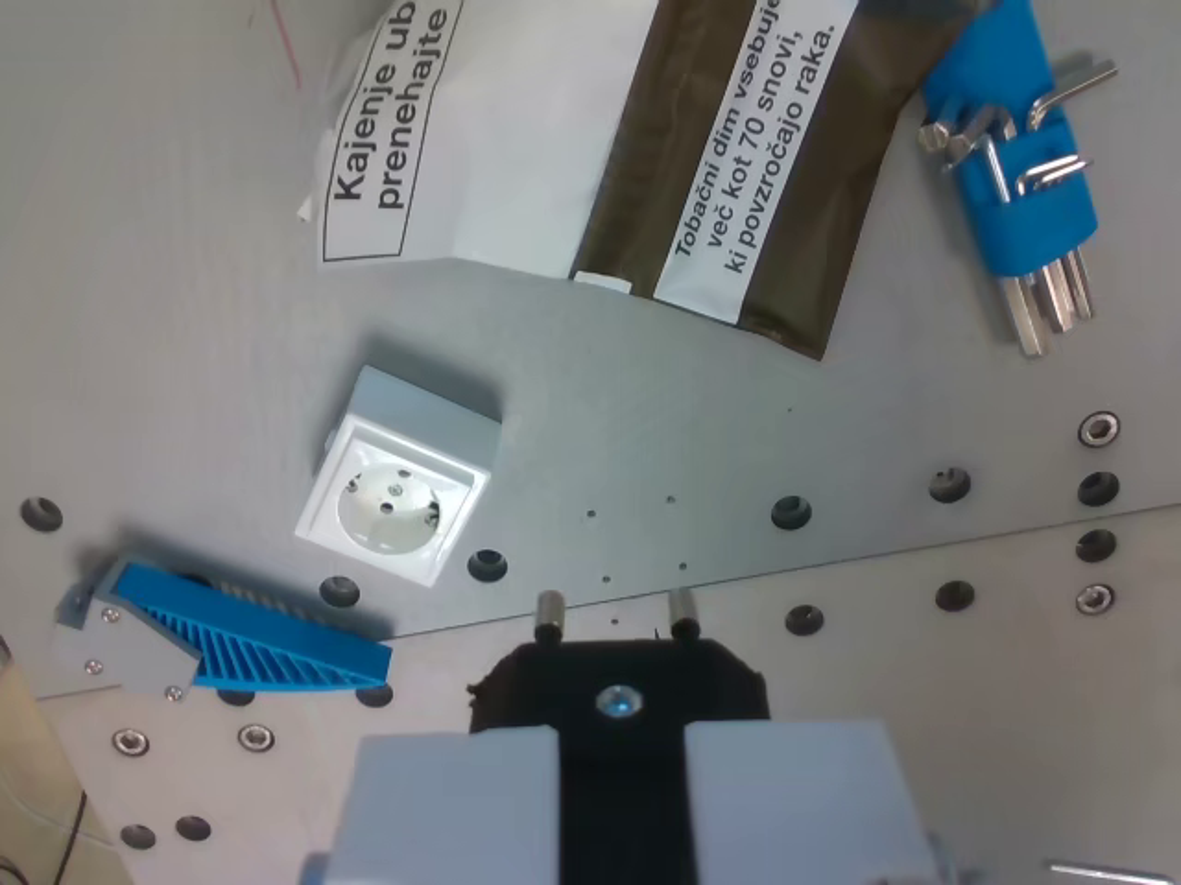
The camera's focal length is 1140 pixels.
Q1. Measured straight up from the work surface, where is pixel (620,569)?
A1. ~0.0 inches

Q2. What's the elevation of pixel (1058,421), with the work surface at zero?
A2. ~0.0 inches

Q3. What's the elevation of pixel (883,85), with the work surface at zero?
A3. ~1.0 inches

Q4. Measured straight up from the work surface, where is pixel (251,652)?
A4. ~1.2 inches

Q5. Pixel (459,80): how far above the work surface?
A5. ~1.2 inches

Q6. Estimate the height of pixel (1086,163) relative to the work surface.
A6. ~0.6 inches

